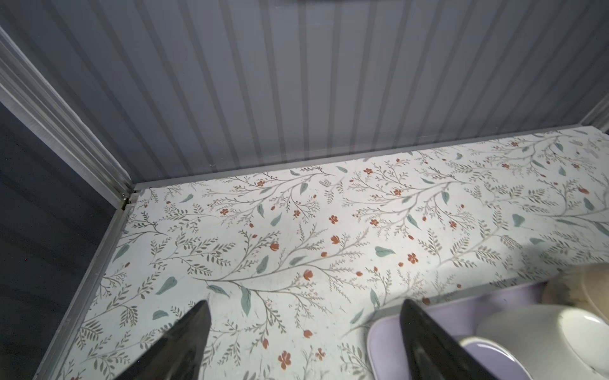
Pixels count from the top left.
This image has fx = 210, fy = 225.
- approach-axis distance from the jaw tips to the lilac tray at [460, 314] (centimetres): 13
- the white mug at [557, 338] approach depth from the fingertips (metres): 0.05
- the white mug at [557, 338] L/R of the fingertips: right
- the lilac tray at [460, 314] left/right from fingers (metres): right: 0.21
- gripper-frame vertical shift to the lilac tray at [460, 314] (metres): down: 0.19
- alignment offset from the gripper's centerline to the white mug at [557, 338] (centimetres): right: 23 / down: 11
